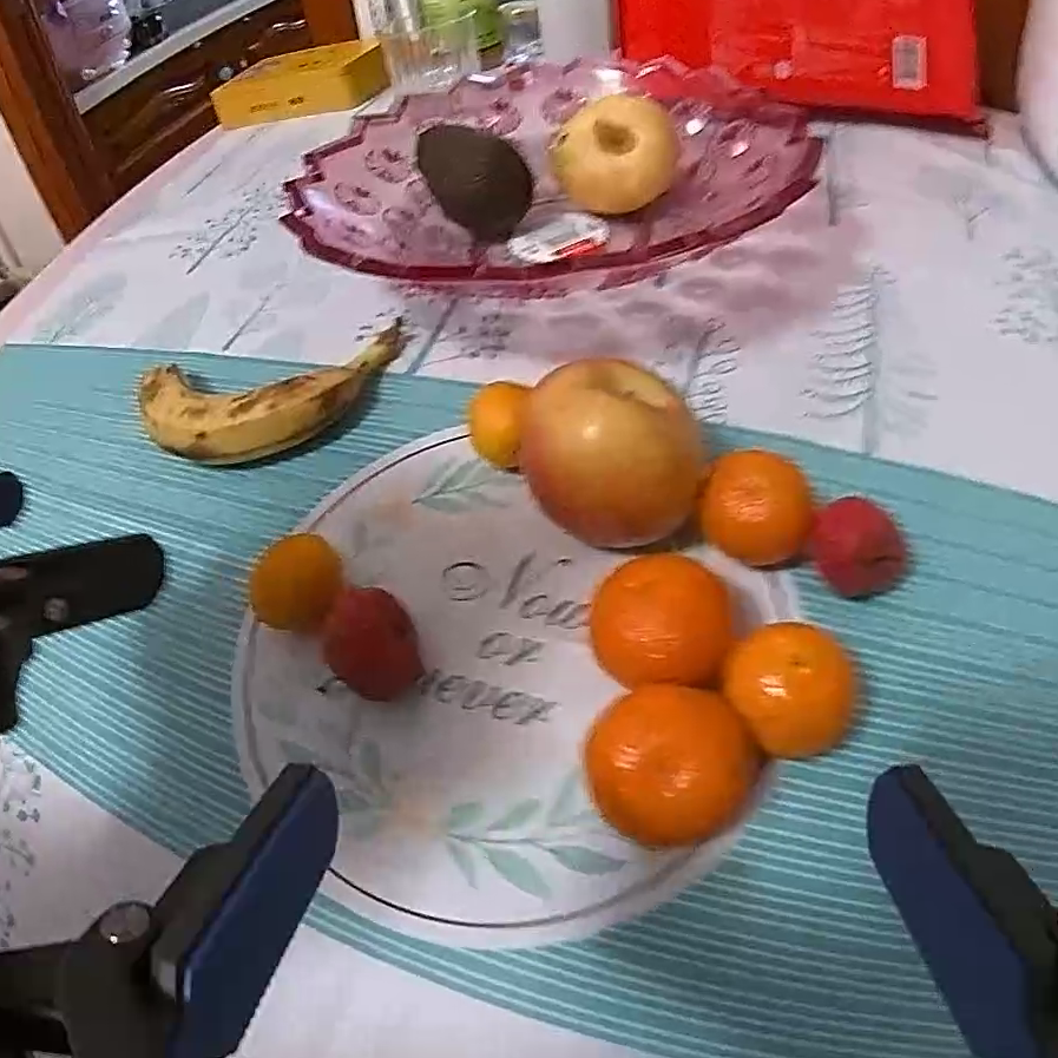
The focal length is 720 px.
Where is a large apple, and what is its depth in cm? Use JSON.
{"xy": [609, 442], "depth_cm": 21.5}
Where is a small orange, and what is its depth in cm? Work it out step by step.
Position in the image: (668, 756)
Opposite edges: (599, 813), (736, 717)
Span in pixels = √((736 - 599)² + (813 - 717)²) = 167 px
Real span ≈ 4.5 cm
Distance = focal length · real span / span in pixels = 720 · 4.5 / 167 = 19.4 cm
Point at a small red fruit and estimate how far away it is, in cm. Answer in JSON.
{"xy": [858, 549], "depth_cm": 22.2}
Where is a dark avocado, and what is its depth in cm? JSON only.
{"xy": [471, 170], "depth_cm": 33.7}
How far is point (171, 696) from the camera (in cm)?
23.7
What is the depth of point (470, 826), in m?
0.208
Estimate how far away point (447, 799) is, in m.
0.213
